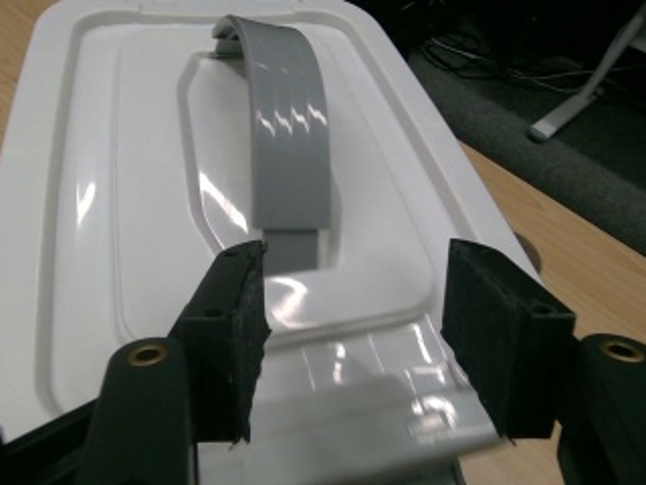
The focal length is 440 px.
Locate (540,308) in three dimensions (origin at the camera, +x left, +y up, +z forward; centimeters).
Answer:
(-3.6, -1.1, 7.3)

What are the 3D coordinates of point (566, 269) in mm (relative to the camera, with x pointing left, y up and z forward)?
(-181, -20, 328)

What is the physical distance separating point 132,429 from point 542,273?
0.327 meters

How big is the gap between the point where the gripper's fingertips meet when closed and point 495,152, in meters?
1.482

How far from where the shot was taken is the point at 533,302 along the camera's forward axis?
74 mm

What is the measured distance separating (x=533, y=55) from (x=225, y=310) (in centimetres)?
214.5

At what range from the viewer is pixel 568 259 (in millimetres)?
334

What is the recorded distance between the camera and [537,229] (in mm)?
349

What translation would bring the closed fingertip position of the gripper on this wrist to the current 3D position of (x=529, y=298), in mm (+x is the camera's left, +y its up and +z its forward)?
(-28, -3, -37)

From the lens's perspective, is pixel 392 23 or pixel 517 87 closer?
pixel 392 23

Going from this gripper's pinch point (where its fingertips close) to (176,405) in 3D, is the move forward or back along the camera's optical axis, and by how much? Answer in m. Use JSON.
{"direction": "back", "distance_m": 0.058}

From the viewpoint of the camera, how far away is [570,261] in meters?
0.333

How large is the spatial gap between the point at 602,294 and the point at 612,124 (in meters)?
1.664

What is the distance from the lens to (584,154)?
4.950 feet

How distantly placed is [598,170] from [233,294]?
1696 mm

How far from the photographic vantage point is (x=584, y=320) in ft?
0.994

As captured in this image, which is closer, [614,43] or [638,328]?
[638,328]

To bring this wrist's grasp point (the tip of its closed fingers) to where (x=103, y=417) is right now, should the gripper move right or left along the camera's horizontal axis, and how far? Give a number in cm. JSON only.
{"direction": "left", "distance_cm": 3.4}

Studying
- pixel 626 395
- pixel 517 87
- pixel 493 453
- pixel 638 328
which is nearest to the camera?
pixel 626 395

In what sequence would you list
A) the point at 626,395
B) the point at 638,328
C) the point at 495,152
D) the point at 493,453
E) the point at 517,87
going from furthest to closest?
the point at 517,87, the point at 495,152, the point at 638,328, the point at 493,453, the point at 626,395

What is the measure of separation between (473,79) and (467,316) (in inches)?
71.67

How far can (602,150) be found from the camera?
153.9cm

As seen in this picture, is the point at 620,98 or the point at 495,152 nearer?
the point at 495,152

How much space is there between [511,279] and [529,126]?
1696 mm

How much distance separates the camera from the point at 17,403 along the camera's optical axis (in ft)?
0.390

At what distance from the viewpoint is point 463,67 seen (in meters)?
1.745

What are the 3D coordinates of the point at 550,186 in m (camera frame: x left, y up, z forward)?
(-0.715, 0.175, 1.385)
